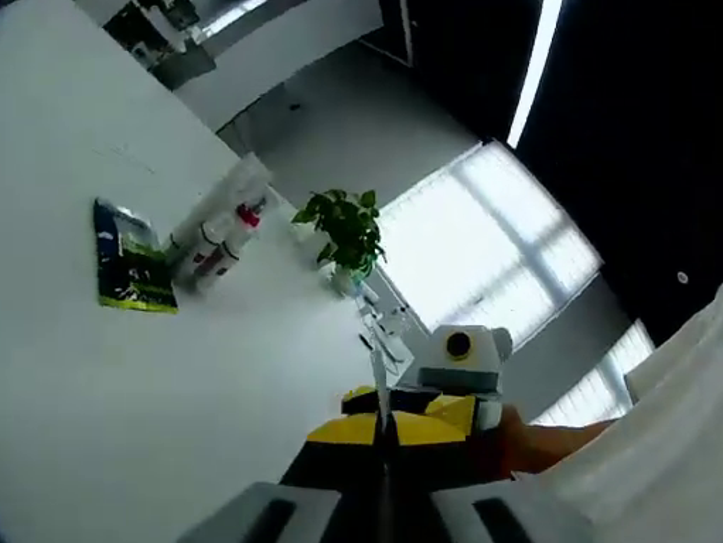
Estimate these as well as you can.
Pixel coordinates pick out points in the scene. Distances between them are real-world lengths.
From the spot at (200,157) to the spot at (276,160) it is 247 centimeters.
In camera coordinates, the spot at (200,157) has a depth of 71 centimeters.
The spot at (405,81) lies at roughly 292 centimeters from the camera.
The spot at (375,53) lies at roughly 310 centimeters from the camera.
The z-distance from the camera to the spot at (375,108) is 290 centimeters.
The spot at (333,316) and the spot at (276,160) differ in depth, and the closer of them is the spot at (333,316).
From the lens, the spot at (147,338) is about 24 centimeters away.
